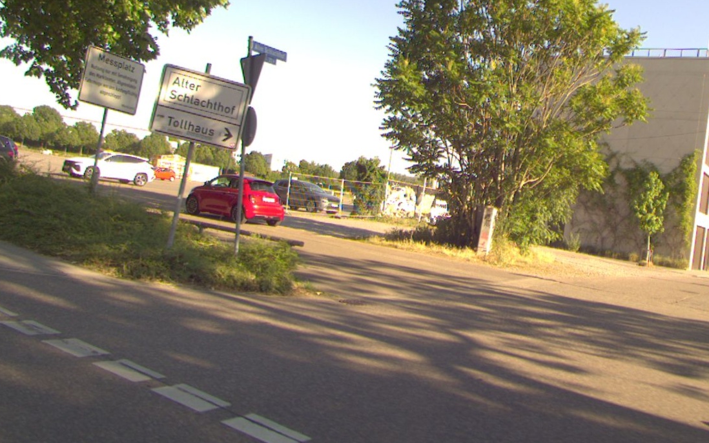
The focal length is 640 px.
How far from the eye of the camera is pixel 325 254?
16.4m

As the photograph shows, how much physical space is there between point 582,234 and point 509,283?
34281 mm

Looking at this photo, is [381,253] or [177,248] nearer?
[177,248]

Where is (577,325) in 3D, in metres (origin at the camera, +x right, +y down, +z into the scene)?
(3.60, 1.63, 9.98)

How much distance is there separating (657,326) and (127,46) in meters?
11.2

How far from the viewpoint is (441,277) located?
46.9ft

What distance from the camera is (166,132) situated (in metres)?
9.76

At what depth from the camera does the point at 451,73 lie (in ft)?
59.6

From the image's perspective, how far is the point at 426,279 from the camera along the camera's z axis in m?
13.7

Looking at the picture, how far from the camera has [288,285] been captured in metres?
9.88

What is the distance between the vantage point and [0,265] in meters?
8.93

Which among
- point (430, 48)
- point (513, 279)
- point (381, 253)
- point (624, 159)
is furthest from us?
point (624, 159)

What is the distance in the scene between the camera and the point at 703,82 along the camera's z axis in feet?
134

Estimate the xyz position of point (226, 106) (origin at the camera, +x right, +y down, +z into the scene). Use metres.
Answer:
(-1.87, -1.67, 9.95)

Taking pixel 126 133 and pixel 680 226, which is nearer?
pixel 126 133

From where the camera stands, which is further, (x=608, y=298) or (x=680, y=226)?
(x=680, y=226)

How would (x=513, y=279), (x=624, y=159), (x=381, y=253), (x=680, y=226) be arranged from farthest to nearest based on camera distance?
(x=624, y=159) > (x=680, y=226) > (x=381, y=253) > (x=513, y=279)

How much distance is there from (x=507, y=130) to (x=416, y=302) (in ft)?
32.1

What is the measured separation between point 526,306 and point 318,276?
13.0 ft

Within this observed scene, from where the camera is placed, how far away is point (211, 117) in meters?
9.91

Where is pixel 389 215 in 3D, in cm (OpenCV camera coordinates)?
(211, -36, 3711)

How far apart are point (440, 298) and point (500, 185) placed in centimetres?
858

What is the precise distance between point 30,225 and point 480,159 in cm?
1266
